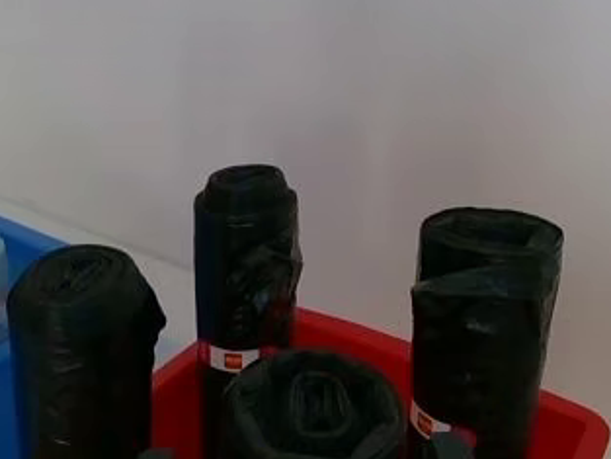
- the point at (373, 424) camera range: 6.8 in
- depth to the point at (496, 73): 15.3 in
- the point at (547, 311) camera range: 9.9 in
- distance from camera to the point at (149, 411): 9.0 in
